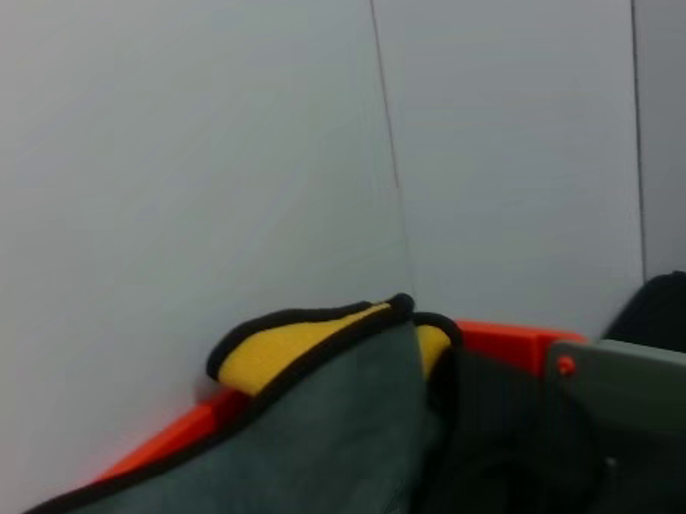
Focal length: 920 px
Checking the surface at (389, 308) against the surface at (28, 26), the one with less depth is the surface at (28, 26).
Checking the surface at (164, 147) against the surface at (477, 334), the farther from the camera turns out to be the surface at (477, 334).
distance from the surface at (28, 26) to the surface at (164, 147) is roughly 8.2 cm
